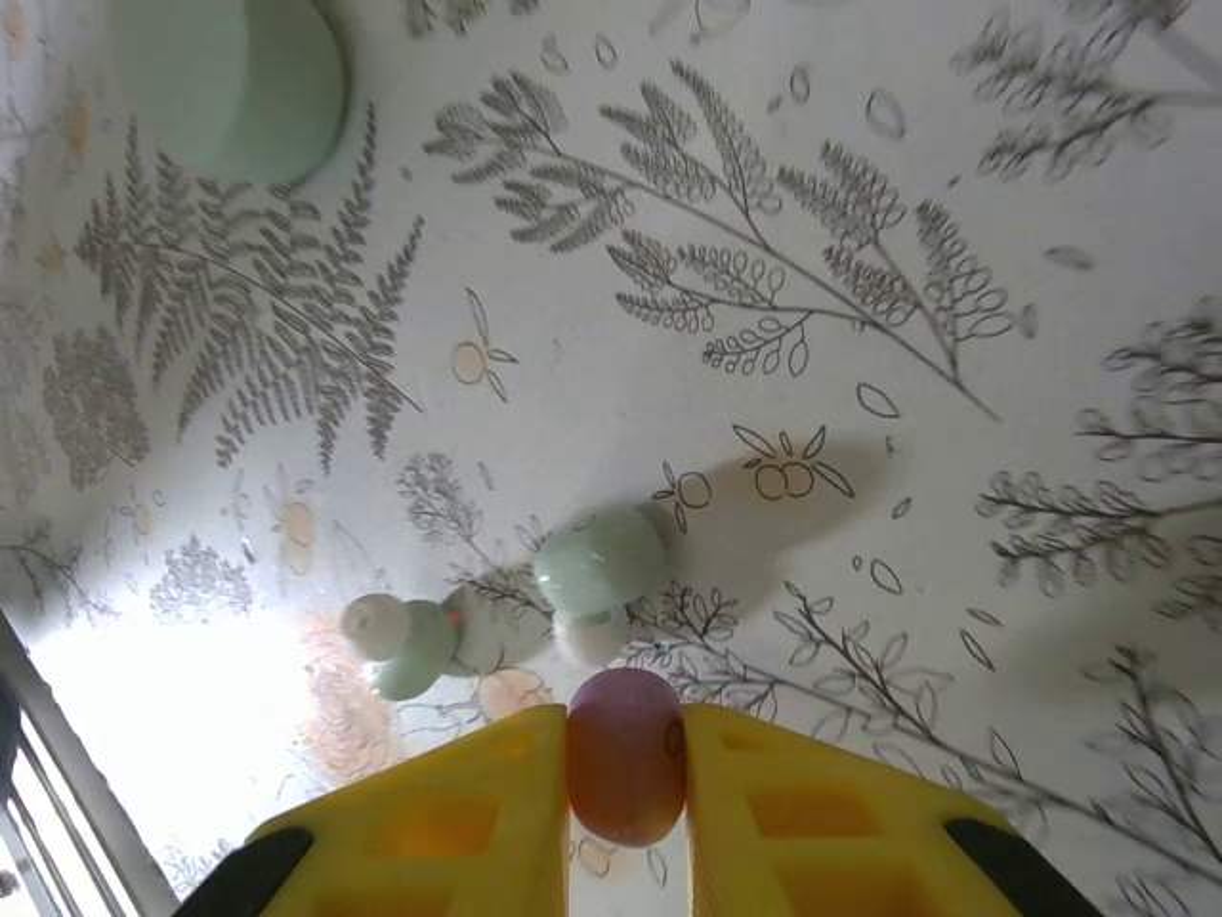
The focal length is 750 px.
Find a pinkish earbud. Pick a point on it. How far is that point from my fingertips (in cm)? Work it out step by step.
Where the fingertips would meet: at (626, 742), depth ≈ 9.3 cm
Pinkish earbud: at (625, 749), depth ≈ 8.7 cm
Ahead = object depth - fingertip depth = 8.7 - 9.3 = -0.6 cm
Right of the fingertips ≈ 0.0 cm
Down from the fingertips ≈ -0.2 cm
Straight-line distance = sqrt(ahead^2 + right^2 + down^2) = sqrt((-0.6)^2 + 0.0^2 + (-0.2)^2) = 0.6 cm
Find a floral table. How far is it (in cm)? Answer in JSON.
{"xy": [917, 230], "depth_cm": 9.5}
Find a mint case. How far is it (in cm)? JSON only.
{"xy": [230, 77], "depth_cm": 13.6}
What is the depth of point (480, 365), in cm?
13.9
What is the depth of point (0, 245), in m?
0.267
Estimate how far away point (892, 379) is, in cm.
9.8
